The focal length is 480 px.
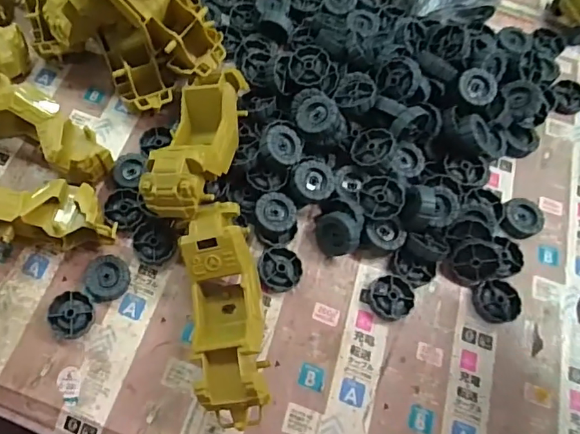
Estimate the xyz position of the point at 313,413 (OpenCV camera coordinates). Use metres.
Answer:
(0.015, 0.161, 0.405)

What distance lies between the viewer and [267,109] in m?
0.48

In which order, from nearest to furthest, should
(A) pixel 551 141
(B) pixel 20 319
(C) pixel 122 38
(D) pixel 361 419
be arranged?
(B) pixel 20 319
(D) pixel 361 419
(C) pixel 122 38
(A) pixel 551 141

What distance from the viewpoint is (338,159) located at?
480 mm

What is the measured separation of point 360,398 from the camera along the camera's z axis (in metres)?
0.42

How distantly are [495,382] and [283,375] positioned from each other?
18.4cm

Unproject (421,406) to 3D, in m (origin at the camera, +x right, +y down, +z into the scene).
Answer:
(0.103, 0.157, 0.429)

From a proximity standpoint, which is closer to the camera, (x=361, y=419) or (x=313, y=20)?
(x=361, y=419)

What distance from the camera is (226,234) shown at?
0.38 metres

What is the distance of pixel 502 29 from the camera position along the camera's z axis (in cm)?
60.7

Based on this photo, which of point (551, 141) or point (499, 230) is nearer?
point (499, 230)

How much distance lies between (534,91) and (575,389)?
0.28 m

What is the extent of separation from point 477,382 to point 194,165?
1.000 feet

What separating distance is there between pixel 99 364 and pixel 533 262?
1.319ft

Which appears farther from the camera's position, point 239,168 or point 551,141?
point 551,141

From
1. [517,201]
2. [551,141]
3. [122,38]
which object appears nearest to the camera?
[122,38]

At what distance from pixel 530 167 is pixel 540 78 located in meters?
0.10

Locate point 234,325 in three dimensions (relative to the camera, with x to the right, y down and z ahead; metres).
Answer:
(-0.048, 0.089, 0.391)

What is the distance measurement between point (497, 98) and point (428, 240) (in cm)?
16.2

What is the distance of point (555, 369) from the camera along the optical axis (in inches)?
18.40

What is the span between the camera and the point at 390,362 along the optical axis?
43.6 cm

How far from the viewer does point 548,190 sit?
0.54 metres

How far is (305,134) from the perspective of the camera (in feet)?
1.51
